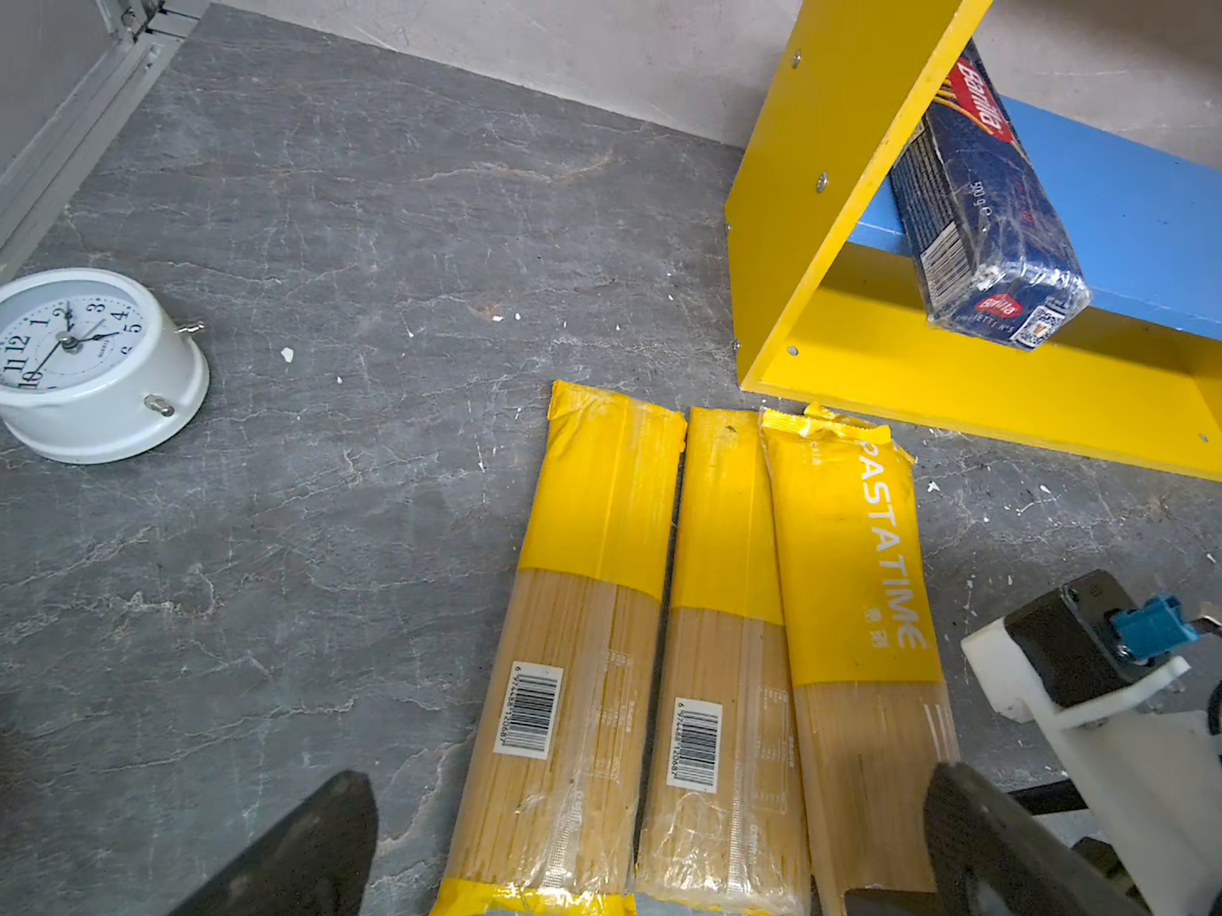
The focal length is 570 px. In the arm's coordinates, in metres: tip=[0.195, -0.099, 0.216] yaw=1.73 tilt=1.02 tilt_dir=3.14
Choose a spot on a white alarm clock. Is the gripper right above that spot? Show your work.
White alarm clock: pixel (73, 355)
Going straight down, the gripper lands at: (541, 835)
Offset right in the image ≈ -0.244 m
Offset up in the image ≈ 0.190 m
Image right, in the arm's axes = (cos(yaw), sin(yaw)) = (cos(1.73), sin(1.73)) = (-0.159, 0.987)
Image up, in the arm's axes = (-sin(yaw), cos(yaw)) = (-0.987, -0.159)
Move = offset right · image right + offset up · image up = -0.244 · (-0.159, 0.987) + 0.190 · (-0.987, -0.159) = (-0.149, -0.271) m
Goal = tip + move = (0.195, -0.099) + (-0.149, -0.271) = (0.046, -0.370) m
Length of the move = √((-0.149)² + (-0.271)²) = 0.309 m
Lined up (within 0.02 m)? 0.309 ≥ 0.02, so no
